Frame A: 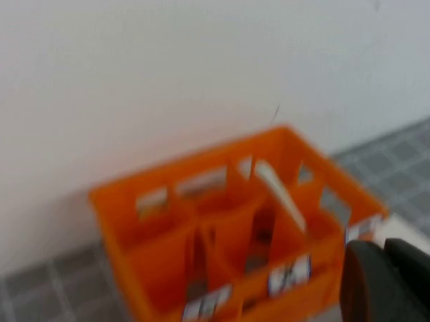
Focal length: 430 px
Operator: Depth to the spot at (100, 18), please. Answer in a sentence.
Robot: From the viewpoint of this photo, the spot at (100, 18) is 12.3 in away.
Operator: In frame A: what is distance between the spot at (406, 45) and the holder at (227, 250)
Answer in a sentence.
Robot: distance from the spot at (406, 45) to the holder at (227, 250) is roughly 13.8 in
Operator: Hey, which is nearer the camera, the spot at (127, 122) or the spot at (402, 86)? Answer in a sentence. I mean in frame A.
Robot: Comparing the spot at (127, 122) and the spot at (402, 86), the smaller distance from the camera belongs to the spot at (127, 122).
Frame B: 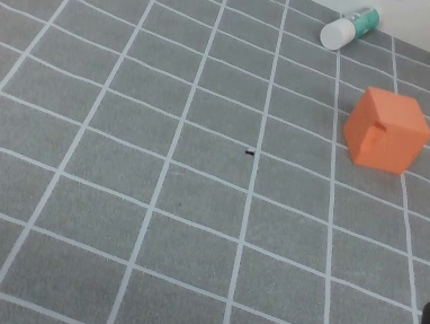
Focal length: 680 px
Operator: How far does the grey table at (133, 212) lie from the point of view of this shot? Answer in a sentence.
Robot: The depth at the grey table at (133, 212) is 13.0 in.
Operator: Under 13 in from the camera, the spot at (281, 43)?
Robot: no
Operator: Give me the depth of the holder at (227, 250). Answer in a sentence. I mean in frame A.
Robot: The holder at (227, 250) sits 14.8 in from the camera.
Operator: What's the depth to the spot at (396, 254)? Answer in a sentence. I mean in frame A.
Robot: The spot at (396, 254) appears at a camera distance of 3.9 in.
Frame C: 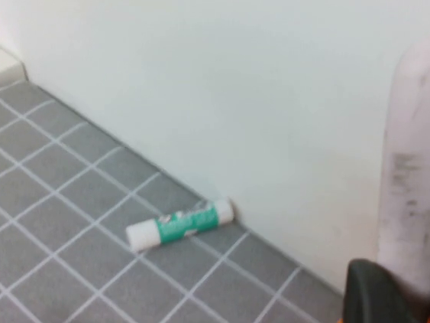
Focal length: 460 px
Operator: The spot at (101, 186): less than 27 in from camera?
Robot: yes
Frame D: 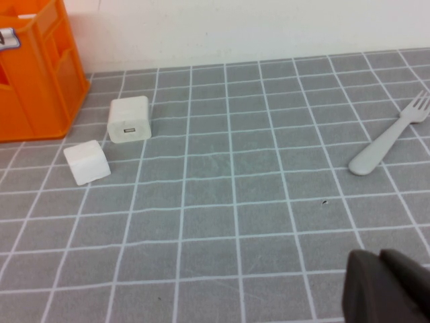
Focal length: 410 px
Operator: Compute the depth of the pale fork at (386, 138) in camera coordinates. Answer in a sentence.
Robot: The distance between the camera and the pale fork at (386, 138) comes out to 17.5 in.
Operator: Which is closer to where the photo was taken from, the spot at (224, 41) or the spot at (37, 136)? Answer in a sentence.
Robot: Between the spot at (37, 136) and the spot at (224, 41), the nearer to the camera turns out to be the spot at (37, 136).
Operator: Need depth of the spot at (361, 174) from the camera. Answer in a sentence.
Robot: Looking through the camera, the spot at (361, 174) is about 16.1 in away.
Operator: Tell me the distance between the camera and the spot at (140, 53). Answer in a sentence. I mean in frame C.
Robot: The distance between the lens and the spot at (140, 53) is 12.4 in.
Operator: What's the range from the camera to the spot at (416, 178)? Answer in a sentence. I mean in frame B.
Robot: The spot at (416, 178) sits 17.4 in from the camera.
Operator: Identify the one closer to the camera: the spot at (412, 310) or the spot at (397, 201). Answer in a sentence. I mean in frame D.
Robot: For the spot at (412, 310) versus the spot at (397, 201), closer to the camera is the spot at (412, 310).
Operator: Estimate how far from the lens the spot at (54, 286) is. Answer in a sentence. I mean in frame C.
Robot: Along the camera's viewing axis, the spot at (54, 286) is 12.8 in out.
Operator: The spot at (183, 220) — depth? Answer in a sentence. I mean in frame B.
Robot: The photo places the spot at (183, 220) at a depth of 13.4 in.
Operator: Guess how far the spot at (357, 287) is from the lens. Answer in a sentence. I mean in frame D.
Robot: The range from the camera to the spot at (357, 287) is 4.1 in.
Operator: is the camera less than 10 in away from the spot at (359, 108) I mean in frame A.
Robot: no
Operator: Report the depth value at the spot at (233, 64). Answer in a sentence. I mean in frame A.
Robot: The spot at (233, 64) is at a depth of 16.1 in.
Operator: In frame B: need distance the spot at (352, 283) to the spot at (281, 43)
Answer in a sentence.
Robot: In the real scene, the spot at (352, 283) and the spot at (281, 43) are separated by 8.8 in, point to point.
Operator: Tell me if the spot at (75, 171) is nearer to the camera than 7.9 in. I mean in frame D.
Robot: no
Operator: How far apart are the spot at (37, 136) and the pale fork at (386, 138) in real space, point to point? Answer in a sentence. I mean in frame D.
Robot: The vector from the spot at (37, 136) to the pale fork at (386, 138) has a length of 15.8 in.
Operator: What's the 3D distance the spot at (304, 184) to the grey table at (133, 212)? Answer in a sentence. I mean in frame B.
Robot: The distance separating the spot at (304, 184) and the grey table at (133, 212) is roughly 4.5 in.
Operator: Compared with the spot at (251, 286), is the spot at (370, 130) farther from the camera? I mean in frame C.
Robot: no
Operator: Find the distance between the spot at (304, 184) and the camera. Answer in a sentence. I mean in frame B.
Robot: Relative to the camera, the spot at (304, 184) sits at a depth of 15.6 in.
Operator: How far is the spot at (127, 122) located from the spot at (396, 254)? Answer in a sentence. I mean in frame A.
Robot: The spot at (127, 122) and the spot at (396, 254) sit about 12.5 in from each other.
